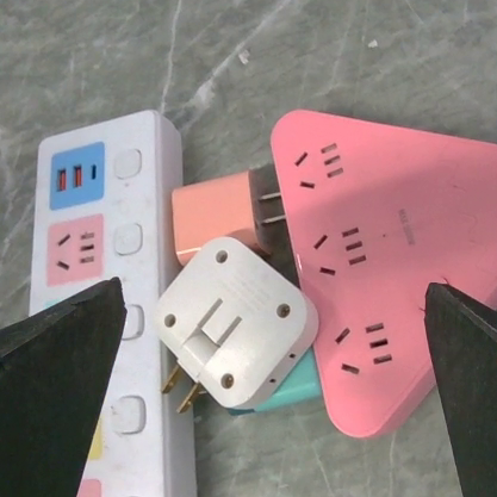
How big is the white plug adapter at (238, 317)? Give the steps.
Actual span ≈ 5.7 cm
Edge pixels: (190, 377), (276, 272)
Apparent span = √((276 − 190)² + (377 − 272)²) = 136 px
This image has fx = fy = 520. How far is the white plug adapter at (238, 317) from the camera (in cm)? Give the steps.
Distance = focal length × actual span ÷ apparent span = 520 × 5.7 ÷ 136 = 21.8 cm
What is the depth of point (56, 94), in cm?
34.2
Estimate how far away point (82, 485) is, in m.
0.227
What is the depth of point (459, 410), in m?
0.119
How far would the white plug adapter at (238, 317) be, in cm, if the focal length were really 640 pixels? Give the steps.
Distance = focal length × actual span ÷ apparent span = 640 × 5.7 ÷ 136 = 26.8 cm
